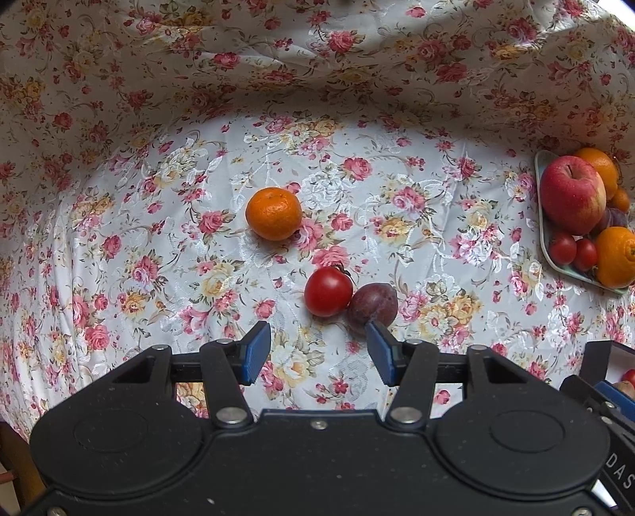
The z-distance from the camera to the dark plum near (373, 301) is 20 centimeters.
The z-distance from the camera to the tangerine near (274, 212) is 22 centimeters.
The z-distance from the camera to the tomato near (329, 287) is 21 centimeters.
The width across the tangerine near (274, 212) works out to 4 centimeters.
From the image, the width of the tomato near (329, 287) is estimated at 3 centimeters.
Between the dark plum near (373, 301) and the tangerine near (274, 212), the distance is 10 centimeters.
